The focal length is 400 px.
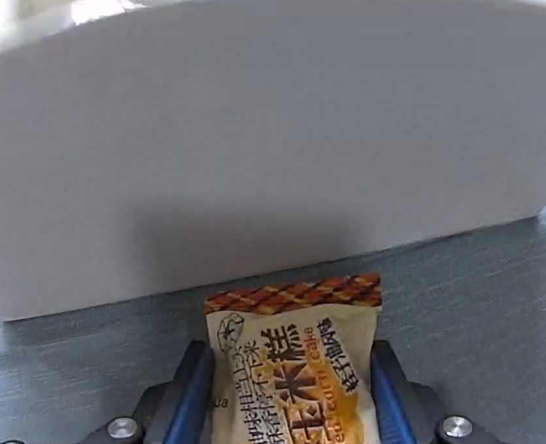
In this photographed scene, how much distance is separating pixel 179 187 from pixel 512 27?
0.121 metres

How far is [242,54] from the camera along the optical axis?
0.096 m

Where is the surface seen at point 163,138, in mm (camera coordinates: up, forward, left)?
(25, 112, 32)

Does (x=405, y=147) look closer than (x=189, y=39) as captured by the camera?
No

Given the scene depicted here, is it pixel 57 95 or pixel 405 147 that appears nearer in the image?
pixel 57 95

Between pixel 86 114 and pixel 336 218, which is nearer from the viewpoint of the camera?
pixel 86 114

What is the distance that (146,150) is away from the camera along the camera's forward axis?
114mm

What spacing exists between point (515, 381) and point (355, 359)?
0.086 m

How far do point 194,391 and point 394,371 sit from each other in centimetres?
5.2

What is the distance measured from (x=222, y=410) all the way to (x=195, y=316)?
62 mm

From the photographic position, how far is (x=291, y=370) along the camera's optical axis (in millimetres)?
107

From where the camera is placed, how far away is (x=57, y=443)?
12.5cm

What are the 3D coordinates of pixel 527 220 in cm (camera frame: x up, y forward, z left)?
(0.3, 18.5, -13.7)

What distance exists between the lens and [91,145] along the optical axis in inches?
4.20

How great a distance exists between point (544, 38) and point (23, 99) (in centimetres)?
16.3

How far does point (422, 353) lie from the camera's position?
0.476 ft

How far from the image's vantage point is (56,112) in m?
0.095

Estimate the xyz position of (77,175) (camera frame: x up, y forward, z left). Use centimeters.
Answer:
(1.5, 11.4, 6.1)

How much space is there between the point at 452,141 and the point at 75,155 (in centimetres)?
13.0

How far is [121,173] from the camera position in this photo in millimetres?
118

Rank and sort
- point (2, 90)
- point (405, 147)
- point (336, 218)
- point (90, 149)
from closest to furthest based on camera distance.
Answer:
point (2, 90), point (90, 149), point (405, 147), point (336, 218)

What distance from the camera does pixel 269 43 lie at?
0.095 meters

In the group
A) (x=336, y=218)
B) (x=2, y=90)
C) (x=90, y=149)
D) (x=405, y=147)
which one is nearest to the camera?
(x=2, y=90)
